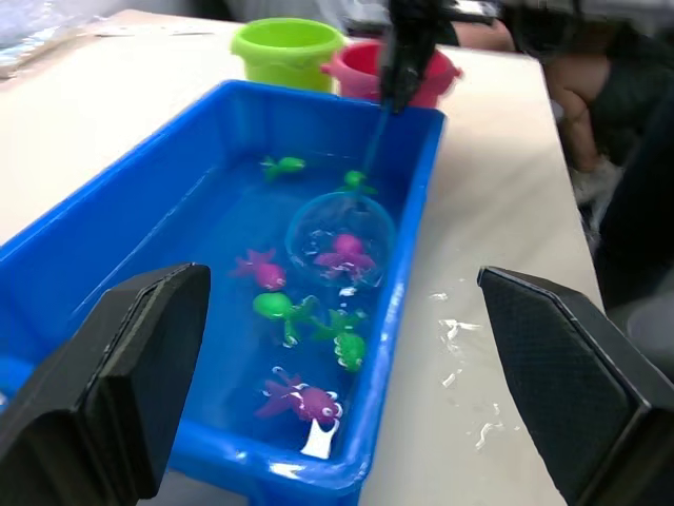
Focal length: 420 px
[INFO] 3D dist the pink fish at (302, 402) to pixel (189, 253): 14.3 cm.
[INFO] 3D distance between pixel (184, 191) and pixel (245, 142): 8.2 cm.
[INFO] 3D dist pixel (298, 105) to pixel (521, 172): 23.5 cm.
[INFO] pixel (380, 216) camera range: 30.1 cm.
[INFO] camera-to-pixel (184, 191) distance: 31.7 cm.
